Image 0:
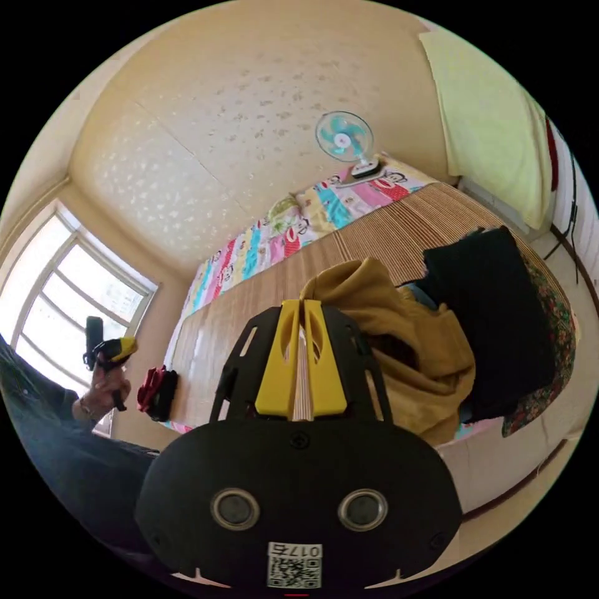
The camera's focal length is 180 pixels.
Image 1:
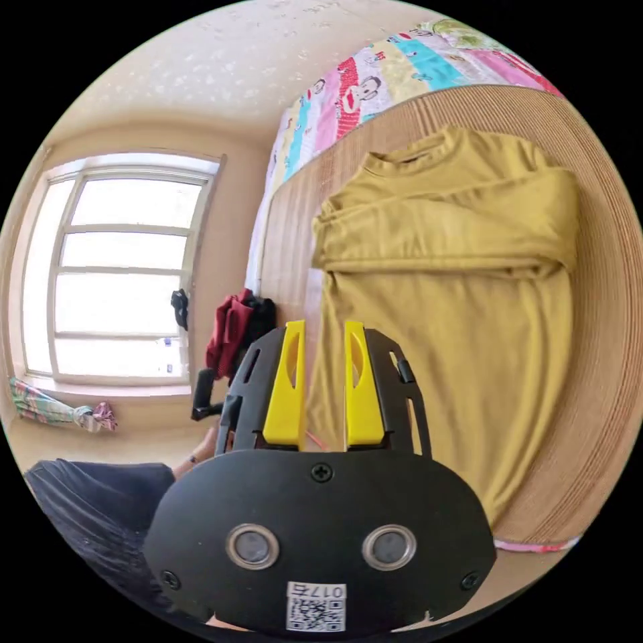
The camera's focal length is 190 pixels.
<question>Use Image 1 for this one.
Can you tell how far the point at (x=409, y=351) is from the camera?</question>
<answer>278 millimeters</answer>
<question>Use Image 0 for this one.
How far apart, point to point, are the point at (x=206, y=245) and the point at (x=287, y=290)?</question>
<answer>1446 millimeters</answer>
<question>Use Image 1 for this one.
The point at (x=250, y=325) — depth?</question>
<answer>656 millimeters</answer>
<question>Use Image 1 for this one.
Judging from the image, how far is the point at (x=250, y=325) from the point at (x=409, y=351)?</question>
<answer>543 millimeters</answer>
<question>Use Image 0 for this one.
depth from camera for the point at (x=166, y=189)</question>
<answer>1188 millimeters</answer>
